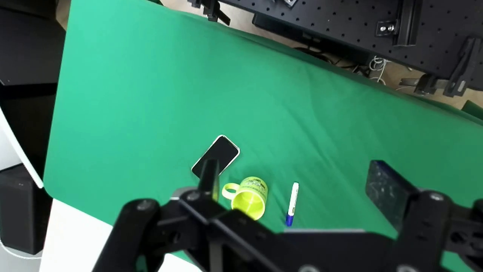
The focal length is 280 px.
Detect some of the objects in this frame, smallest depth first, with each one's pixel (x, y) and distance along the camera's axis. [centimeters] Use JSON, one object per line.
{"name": "black perforated metal board", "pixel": [445, 25], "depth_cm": 47.4}
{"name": "smartphone", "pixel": [222, 149], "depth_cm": 77.1}
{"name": "white marker pen", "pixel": [290, 215], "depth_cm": 77.8}
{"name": "yellow-green mug", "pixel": [249, 197], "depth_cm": 78.8}
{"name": "black box", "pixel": [25, 207], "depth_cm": 132.7}

